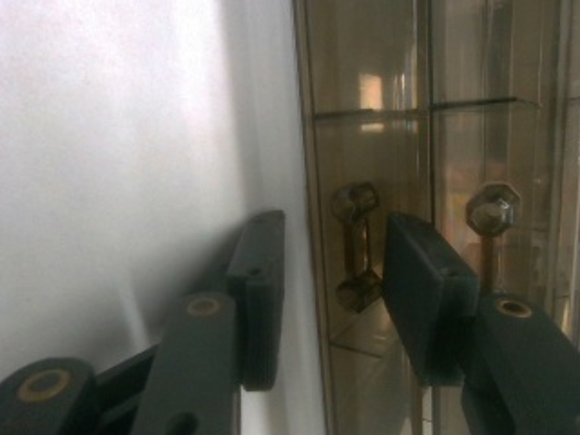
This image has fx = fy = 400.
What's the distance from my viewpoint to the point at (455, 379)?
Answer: 0.071 metres.
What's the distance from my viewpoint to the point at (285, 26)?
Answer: 0.108 metres.
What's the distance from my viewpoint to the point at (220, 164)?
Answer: 0.093 metres.
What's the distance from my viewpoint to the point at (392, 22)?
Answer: 0.094 metres.
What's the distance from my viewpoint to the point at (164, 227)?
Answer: 0.082 metres.
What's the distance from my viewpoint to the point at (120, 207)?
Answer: 0.074 metres.
